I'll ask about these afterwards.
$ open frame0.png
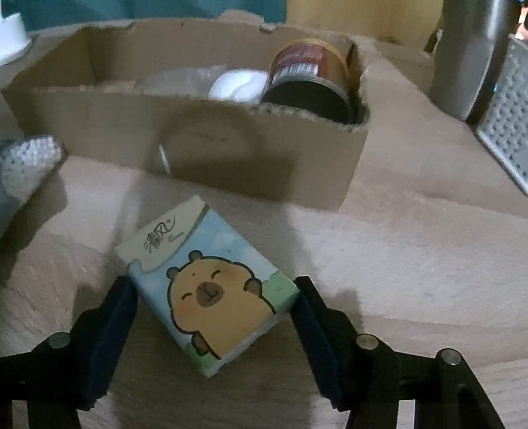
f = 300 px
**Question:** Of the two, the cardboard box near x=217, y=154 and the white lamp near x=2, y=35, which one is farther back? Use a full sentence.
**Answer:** Comparing the cardboard box near x=217, y=154 with the white lamp near x=2, y=35, the object at greater depth is the white lamp.

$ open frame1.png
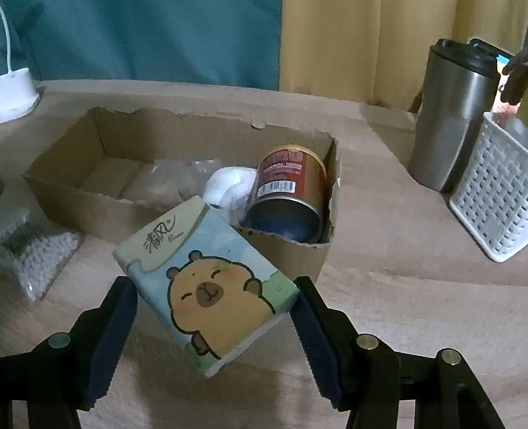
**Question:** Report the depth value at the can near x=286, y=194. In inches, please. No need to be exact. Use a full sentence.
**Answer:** The camera is separated from the can near x=286, y=194 by 8 in.

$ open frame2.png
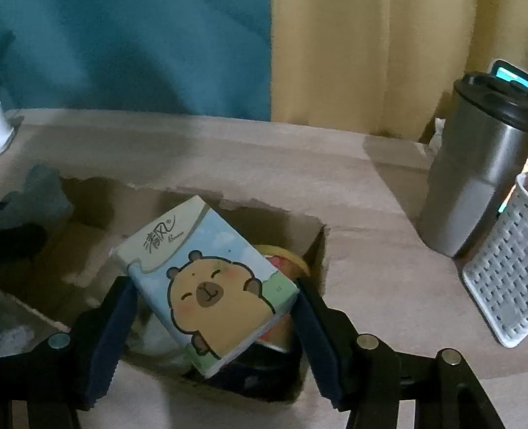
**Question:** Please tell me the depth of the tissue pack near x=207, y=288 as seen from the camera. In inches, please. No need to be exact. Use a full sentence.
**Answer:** Seen from the camera, the tissue pack near x=207, y=288 lies at a depth of 4 in.

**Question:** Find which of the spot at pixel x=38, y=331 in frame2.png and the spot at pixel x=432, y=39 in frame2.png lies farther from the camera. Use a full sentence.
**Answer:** Of the pair the spot at pixel x=38, y=331 in frame2.png and the spot at pixel x=432, y=39 in frame2.png, the one farther out is the spot at pixel x=432, y=39 in frame2.png.

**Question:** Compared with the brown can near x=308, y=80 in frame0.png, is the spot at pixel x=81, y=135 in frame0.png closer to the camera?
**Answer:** No

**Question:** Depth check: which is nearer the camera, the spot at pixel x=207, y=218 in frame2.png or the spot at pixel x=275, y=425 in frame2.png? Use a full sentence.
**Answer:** Between the spot at pixel x=207, y=218 in frame2.png and the spot at pixel x=275, y=425 in frame2.png, the lens is nearest to the spot at pixel x=207, y=218 in frame2.png.

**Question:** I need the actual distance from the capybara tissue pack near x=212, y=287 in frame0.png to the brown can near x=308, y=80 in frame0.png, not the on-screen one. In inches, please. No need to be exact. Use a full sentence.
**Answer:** Going straight from the capybara tissue pack near x=212, y=287 in frame0.png to the brown can near x=308, y=80 in frame0.png covers 4 in.

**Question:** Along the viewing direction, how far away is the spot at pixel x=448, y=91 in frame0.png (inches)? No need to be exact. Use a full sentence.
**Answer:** The depth of the spot at pixel x=448, y=91 in frame0.png is 10 in.

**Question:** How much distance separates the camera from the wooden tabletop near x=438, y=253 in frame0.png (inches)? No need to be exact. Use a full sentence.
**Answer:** The range from the camera to the wooden tabletop near x=438, y=253 in frame0.png is 7 in.

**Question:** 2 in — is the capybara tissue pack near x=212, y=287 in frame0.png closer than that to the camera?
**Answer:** No

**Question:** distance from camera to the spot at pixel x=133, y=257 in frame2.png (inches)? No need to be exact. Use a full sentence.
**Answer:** The spot at pixel x=133, y=257 in frame2.png appears at a camera distance of 4 in.

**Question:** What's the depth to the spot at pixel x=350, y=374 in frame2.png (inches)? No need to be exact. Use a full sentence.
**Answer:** From the lens, the spot at pixel x=350, y=374 in frame2.png is about 3 in away.

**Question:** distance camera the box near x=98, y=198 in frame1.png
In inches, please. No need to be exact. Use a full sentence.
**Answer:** From the lens, the box near x=98, y=198 in frame1.png is about 8 in away.

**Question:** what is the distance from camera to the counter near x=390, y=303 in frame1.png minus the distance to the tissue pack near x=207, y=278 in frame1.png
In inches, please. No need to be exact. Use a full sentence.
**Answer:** With the tissue pack near x=207, y=278 in frame1.png set to zero depth, the counter near x=390, y=303 in frame1.png sits at 5 in.

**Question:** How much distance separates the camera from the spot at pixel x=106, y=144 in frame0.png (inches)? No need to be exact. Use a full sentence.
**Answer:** The camera is separated from the spot at pixel x=106, y=144 in frame0.png by 7 in.

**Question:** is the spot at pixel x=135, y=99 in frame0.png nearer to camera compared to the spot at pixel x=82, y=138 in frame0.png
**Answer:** Yes

